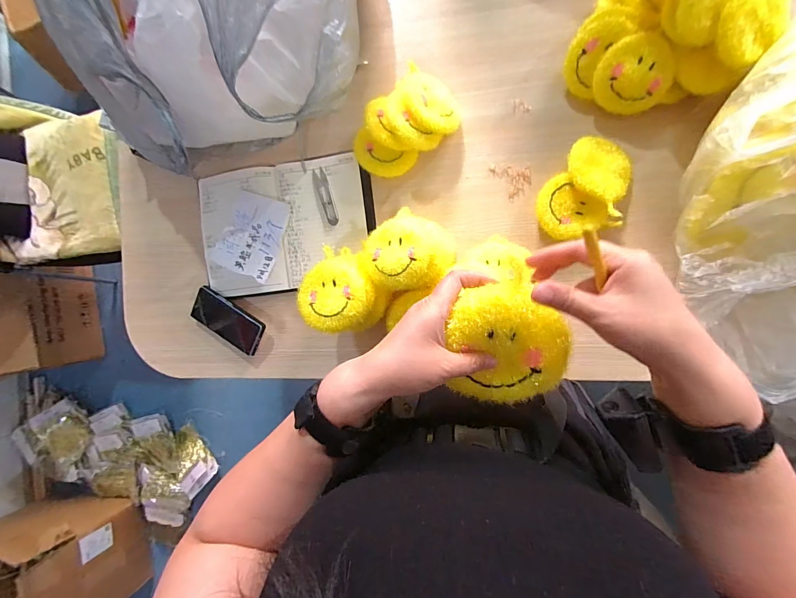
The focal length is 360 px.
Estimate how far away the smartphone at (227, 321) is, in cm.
71.9
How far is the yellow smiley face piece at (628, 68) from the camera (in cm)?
57.0
